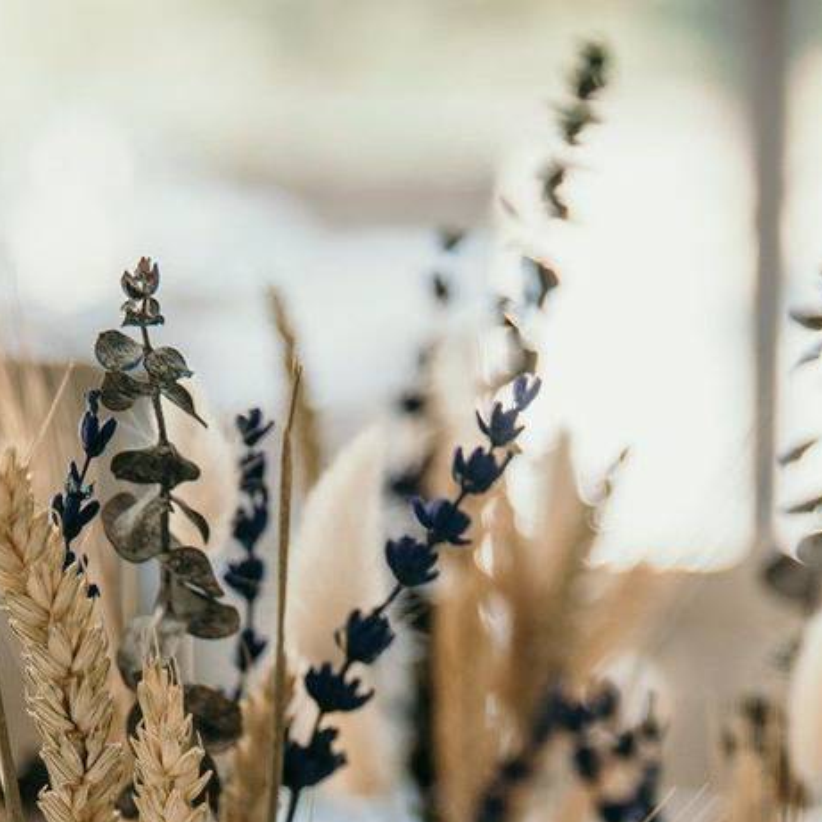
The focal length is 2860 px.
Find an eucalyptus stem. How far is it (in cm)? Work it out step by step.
Position in the image: (161, 493)
Edge pixels: (143, 325), (164, 610)
Size in the image = √((164 - 143)² + (610 - 325)²) = 286 px
Physical size ≈ 4.9 cm
Depth = focal length · physical size / size in the image = 2860 · 4.9 / 286 = 49.0 cm
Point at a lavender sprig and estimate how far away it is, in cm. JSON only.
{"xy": [409, 576], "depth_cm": 49.5}
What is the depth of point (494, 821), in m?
0.68
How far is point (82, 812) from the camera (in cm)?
46.3
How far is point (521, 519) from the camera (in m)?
0.72
